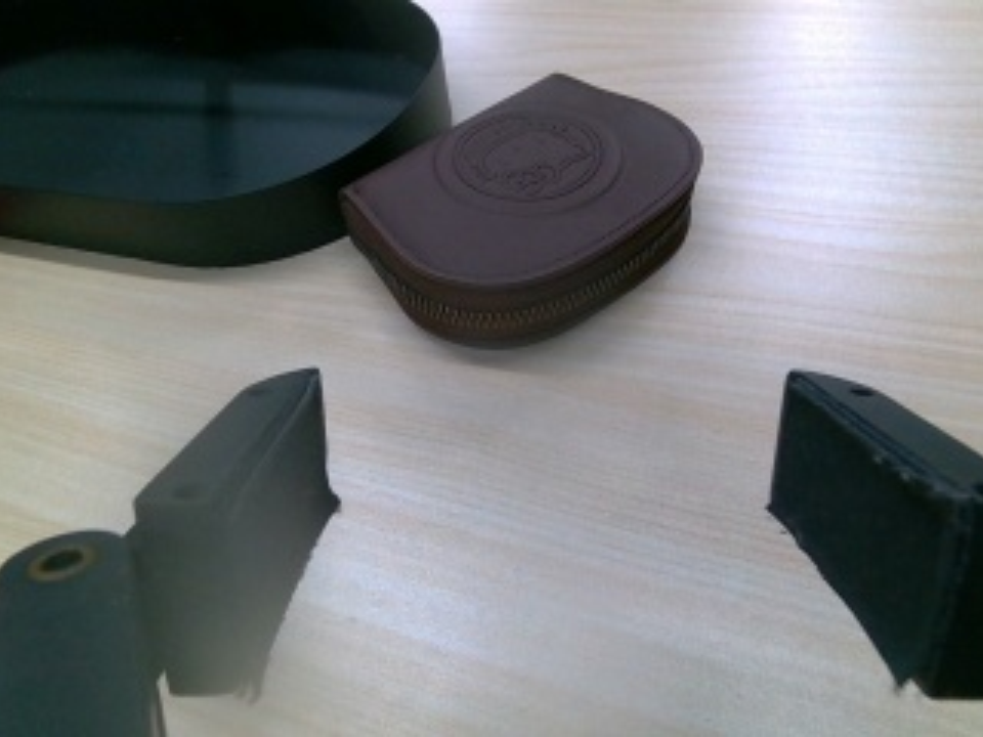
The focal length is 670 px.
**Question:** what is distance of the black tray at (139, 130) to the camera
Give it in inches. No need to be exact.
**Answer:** 12 in

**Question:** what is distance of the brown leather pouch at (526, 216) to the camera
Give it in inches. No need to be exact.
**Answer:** 8 in

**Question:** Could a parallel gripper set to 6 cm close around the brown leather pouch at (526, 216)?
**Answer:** No

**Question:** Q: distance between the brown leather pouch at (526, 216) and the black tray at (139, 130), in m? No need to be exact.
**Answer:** 0.21 m

